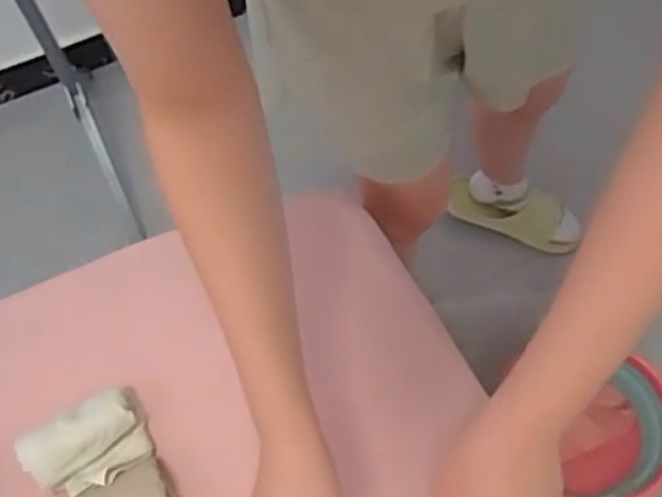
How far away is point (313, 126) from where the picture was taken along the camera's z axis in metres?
0.752

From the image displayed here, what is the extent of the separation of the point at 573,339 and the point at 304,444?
0.171 meters

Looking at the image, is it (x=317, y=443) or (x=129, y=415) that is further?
(x=129, y=415)

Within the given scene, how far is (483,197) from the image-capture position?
127.6 centimetres

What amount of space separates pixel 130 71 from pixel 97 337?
0.369 metres

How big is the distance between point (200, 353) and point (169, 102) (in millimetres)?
393

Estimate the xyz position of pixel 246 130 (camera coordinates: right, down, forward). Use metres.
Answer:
(-0.050, -0.068, 0.425)

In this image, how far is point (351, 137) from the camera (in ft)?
2.466

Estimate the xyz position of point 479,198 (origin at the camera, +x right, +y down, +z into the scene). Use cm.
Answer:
(26.0, -8.4, 127.6)

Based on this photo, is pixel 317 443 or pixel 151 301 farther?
pixel 151 301

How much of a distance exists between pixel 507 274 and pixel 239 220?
1.202 meters

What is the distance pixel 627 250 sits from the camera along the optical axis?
0.363m

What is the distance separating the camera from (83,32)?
4.032 ft

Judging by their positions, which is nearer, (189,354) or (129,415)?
(129,415)

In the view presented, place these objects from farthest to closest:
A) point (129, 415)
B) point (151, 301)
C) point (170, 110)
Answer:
point (151, 301), point (129, 415), point (170, 110)

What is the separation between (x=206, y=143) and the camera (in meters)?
0.413

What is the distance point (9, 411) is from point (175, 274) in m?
0.218

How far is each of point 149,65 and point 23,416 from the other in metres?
0.385

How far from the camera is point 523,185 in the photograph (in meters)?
1.275

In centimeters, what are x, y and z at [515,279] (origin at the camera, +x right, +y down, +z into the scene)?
(39.7, 7.0, 154.0)

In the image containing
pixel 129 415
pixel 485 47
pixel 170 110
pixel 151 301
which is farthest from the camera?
pixel 151 301

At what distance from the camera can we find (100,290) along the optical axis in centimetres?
70.0

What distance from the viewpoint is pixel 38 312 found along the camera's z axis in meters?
0.660
